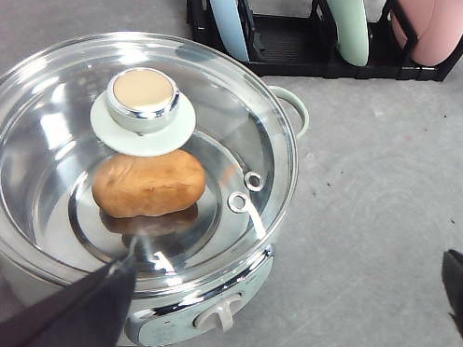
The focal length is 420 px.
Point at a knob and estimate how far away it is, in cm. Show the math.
Location: (221, 312)
Edges: (200, 330), (242, 303)
Apparent span = √((242 - 200)² + (330 - 303)²) = 50 px
Real span ≈ 3.8 cm
Distance from the camera = focal length · real span / apparent span = 420 · 3.8 / 50 = 31.9 cm
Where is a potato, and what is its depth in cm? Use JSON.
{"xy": [132, 186], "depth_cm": 36.1}
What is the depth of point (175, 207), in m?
0.389
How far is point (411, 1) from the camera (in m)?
0.635
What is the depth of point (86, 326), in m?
0.093
